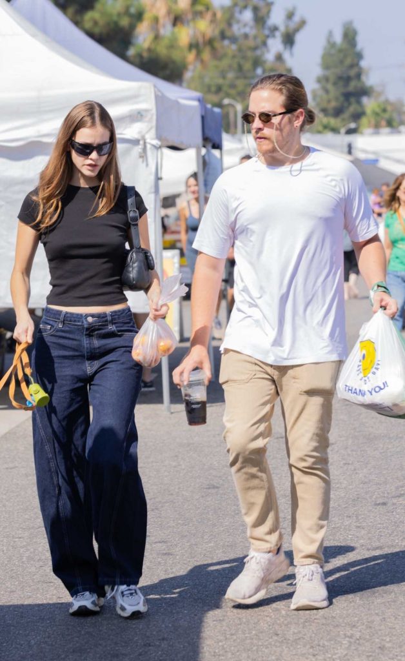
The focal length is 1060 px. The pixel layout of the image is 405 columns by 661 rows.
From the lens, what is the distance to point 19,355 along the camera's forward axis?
405cm

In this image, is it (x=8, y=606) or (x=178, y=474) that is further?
(x=178, y=474)

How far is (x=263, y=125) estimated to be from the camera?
13.0 feet

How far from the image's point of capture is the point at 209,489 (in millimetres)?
6109

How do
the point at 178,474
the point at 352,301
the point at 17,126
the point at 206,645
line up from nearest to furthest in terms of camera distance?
the point at 206,645 → the point at 178,474 → the point at 17,126 → the point at 352,301

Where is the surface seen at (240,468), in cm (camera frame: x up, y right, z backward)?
(-52, 15, -404)

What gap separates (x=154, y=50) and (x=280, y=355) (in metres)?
34.3

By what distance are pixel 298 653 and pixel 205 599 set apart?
67 cm

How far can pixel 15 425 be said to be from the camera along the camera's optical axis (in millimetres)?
8359

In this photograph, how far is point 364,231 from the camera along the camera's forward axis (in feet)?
13.5

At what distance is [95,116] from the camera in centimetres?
405

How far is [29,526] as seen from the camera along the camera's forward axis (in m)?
5.45

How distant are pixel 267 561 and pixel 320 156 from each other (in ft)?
5.12

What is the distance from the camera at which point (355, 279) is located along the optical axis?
19.2 meters

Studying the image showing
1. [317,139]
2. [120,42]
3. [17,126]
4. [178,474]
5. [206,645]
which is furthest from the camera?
[317,139]

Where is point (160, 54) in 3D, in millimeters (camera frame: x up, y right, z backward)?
(9494, -1432, -36656)

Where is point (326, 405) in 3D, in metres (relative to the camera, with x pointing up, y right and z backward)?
(-0.29, 0.48, -4.08)

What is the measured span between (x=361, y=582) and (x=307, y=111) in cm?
191

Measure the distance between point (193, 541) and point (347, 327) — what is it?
30.3 feet

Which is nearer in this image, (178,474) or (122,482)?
(122,482)

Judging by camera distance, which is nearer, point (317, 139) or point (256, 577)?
point (256, 577)

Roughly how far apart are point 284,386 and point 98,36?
32922mm

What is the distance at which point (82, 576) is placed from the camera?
4027 millimetres
